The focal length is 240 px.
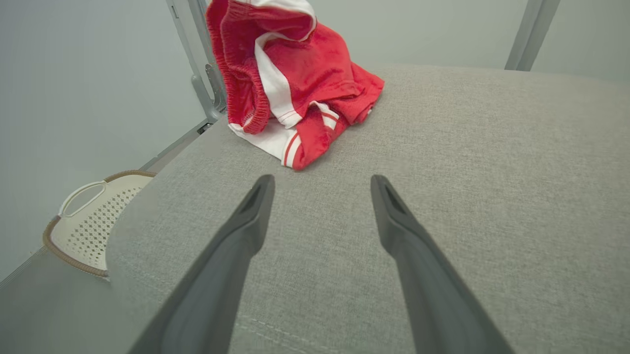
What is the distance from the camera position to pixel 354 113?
26.6cm

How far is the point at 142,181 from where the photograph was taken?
0.634m

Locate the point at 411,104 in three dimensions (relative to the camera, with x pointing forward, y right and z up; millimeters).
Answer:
(310, 124, 83)

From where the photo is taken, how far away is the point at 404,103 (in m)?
0.312

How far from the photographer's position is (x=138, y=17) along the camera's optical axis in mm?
643

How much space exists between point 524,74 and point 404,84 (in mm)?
193

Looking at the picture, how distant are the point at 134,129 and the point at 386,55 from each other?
2.600 ft

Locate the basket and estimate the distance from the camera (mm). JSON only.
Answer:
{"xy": [93, 216], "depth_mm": 588}

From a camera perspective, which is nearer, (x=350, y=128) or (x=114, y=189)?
(x=350, y=128)

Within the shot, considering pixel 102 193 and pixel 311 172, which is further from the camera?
pixel 102 193

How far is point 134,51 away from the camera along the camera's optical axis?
0.654 meters

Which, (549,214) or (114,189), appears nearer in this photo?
(549,214)

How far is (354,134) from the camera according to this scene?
274 mm

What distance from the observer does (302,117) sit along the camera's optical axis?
0.264 m

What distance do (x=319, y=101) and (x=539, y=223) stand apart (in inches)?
8.62

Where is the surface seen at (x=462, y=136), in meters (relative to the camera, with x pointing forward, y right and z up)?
(0.250, 0.155, 0.033)

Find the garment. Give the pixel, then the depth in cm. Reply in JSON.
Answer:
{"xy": [300, 83], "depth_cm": 26.4}

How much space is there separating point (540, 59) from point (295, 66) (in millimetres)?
746

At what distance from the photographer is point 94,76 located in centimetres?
58.3
